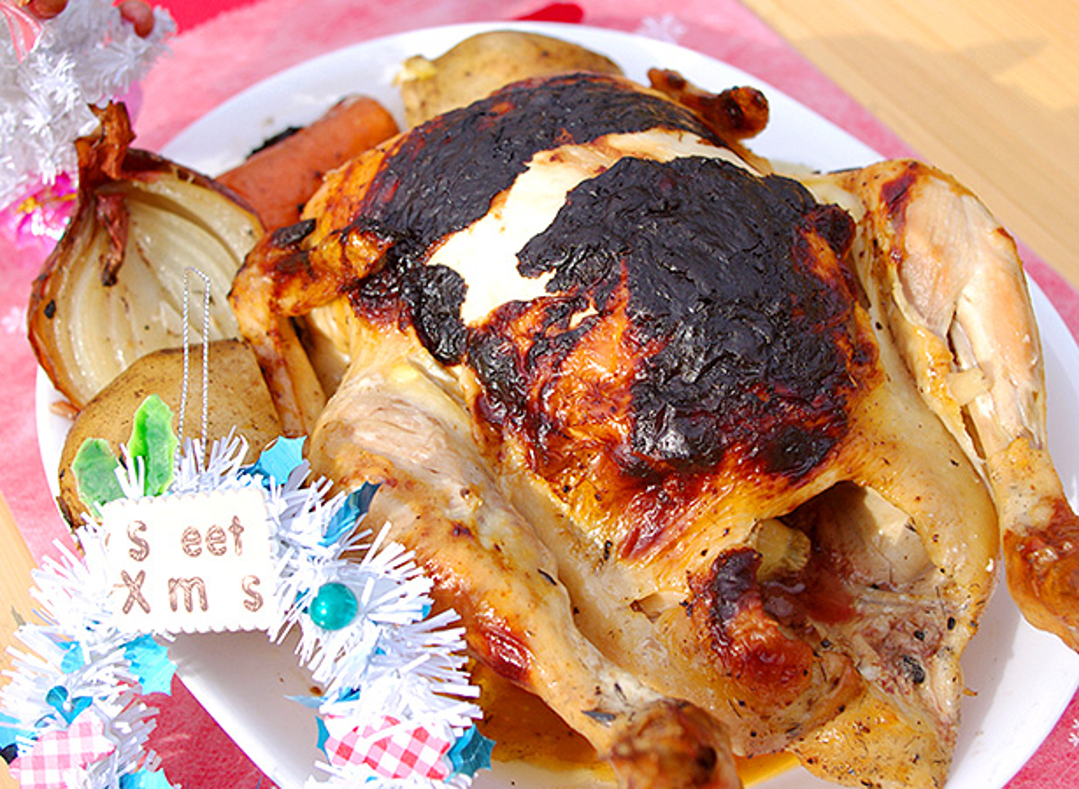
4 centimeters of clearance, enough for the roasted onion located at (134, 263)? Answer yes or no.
no

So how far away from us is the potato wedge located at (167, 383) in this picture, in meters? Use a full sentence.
The potato wedge located at (167, 383) sits 0.409 meters from the camera.

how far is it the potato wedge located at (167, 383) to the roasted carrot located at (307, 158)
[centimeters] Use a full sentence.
distance from the potato wedge located at (167, 383) to the roasted carrot located at (307, 158) is roughly 14.4 centimeters

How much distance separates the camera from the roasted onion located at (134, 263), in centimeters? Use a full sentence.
The range from the camera to the roasted onion located at (134, 263) is 45.8 centimeters.

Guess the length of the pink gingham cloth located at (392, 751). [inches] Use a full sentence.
The estimate for the length of the pink gingham cloth located at (392, 751) is 1.1 inches.

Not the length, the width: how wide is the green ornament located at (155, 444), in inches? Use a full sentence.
The physical width of the green ornament located at (155, 444) comes out to 0.4 inches.

